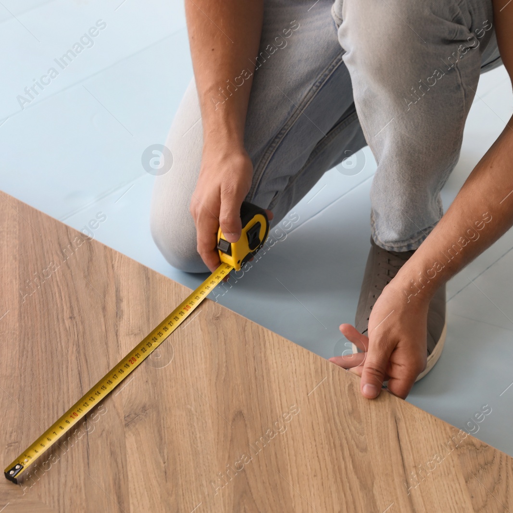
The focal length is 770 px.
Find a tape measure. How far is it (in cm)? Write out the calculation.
Pixel: (155, 338)
Edges: (11, 478), (268, 220)
Size in the image = √((268 − 11)² + (478 − 220)²) = 364 px
Actual size ≈ 31.5 cm
Depth = focal length × actual size / size in the image = 770 × 31.5 / 364 = 66.6 cm
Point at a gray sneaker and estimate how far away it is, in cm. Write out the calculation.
Pixel: (374, 288)
Edges: (366, 261), (442, 350)
Size in the image = √((442 − 366)² + (350 − 261)²) = 117 px
Actual size ≈ 13.0 cm
Depth = focal length × actual size / size in the image = 770 × 13.0 / 117 = 85.6 cm
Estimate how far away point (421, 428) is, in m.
0.608
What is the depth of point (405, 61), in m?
0.709
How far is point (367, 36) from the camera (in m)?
0.718
